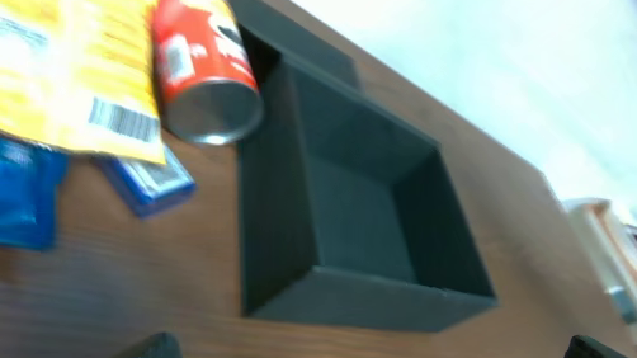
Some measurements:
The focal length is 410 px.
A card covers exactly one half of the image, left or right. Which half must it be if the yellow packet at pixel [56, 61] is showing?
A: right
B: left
A
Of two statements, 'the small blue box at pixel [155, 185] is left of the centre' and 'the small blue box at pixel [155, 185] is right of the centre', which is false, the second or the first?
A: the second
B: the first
A
